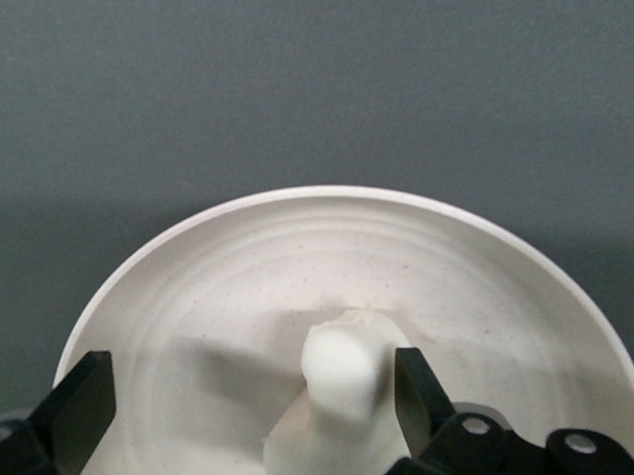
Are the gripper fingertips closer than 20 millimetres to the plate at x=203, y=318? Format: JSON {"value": false}
